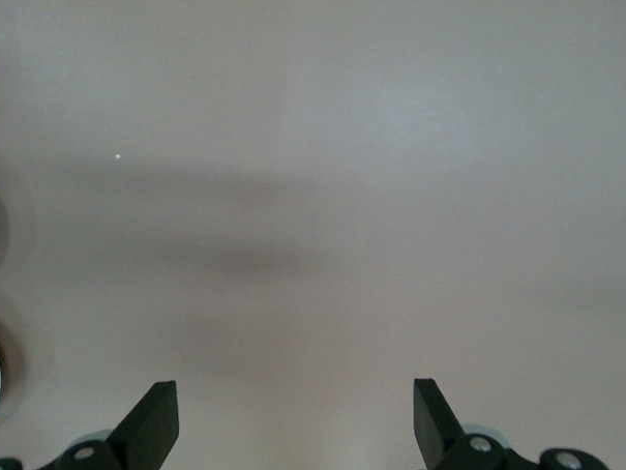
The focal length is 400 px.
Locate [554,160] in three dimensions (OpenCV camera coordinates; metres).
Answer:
(0.288, -0.088, 0.469)

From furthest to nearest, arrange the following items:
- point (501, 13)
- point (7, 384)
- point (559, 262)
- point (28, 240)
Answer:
point (7, 384), point (28, 240), point (559, 262), point (501, 13)

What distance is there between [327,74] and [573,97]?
28.5cm

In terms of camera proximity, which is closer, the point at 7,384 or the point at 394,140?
the point at 394,140

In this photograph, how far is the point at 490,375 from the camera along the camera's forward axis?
1.753 feet

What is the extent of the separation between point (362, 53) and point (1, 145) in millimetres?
455

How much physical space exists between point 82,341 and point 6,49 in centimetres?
37.5

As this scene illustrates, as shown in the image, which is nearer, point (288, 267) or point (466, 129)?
point (466, 129)

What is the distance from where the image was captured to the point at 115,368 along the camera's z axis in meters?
0.563

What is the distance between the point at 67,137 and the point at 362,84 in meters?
0.364

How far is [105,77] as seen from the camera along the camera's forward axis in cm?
47.8

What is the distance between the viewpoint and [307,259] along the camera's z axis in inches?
20.20

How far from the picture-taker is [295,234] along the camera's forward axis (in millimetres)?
507

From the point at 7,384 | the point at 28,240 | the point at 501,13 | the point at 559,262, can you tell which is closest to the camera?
the point at 501,13

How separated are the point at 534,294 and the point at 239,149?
0.416 m

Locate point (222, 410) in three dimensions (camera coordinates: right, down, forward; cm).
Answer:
(-12.8, 25.0, 56.8)

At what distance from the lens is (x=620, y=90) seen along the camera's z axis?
448 millimetres

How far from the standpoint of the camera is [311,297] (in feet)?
1.720

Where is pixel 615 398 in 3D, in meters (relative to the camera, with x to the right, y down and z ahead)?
(0.415, 0.224, 0.532)

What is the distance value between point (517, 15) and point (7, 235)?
67.9 cm

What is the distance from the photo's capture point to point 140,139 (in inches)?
19.38

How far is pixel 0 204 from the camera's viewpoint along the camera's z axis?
1.706 ft
